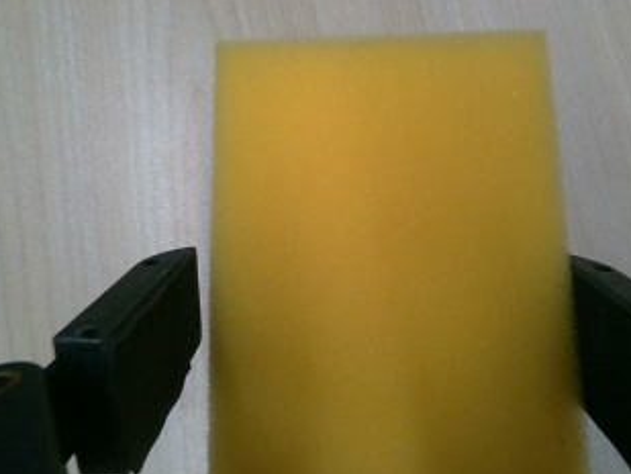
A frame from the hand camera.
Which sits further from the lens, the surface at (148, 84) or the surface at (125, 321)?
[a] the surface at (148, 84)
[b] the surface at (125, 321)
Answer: a
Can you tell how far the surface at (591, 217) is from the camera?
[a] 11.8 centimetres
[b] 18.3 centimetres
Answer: a
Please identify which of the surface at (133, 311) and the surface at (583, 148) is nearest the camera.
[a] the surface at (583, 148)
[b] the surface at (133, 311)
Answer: b
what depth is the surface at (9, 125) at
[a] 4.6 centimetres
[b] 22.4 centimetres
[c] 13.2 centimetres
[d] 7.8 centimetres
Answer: c
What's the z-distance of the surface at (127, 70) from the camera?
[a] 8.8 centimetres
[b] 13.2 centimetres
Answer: b
